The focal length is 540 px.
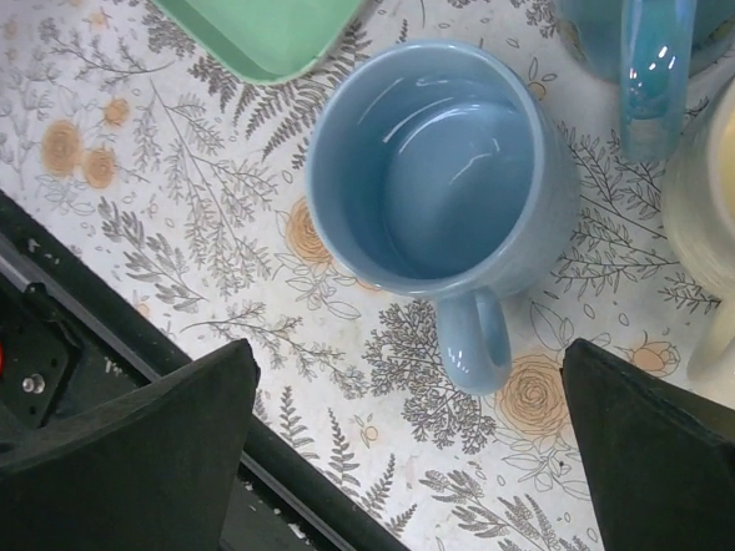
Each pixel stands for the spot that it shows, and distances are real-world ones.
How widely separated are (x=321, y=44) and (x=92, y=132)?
181 mm

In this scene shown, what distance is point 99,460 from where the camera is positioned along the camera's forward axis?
0.261 ft

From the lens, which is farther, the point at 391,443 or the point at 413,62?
the point at 391,443

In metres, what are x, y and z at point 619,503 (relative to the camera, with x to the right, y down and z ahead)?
(0.051, 0.046, 0.105)

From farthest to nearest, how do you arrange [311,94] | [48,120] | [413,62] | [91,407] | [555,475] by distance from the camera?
1. [48,120]
2. [91,407]
3. [311,94]
4. [555,475]
5. [413,62]

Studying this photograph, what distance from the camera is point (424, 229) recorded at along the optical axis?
27.3 centimetres

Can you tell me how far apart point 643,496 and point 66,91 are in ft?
1.412

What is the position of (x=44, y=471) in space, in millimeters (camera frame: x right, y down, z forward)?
(-40, 24, 69)

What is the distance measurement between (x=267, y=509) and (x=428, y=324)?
147 mm

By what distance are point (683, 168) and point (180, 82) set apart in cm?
29.6

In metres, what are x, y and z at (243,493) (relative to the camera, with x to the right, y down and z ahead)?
(-0.073, 0.129, 0.323)

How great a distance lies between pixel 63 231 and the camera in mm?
392

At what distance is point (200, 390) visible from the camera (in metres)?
0.115

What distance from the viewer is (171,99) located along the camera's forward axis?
353mm

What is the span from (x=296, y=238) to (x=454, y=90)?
12.6cm

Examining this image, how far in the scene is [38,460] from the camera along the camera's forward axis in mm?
71

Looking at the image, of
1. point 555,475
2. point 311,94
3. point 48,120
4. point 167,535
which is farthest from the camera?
point 48,120

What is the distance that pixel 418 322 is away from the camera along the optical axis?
0.279m

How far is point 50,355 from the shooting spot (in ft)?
1.255

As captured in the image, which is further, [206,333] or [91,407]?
[91,407]

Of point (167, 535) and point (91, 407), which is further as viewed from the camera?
point (91, 407)

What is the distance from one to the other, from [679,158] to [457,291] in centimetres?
9.7

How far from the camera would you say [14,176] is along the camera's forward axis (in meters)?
0.415
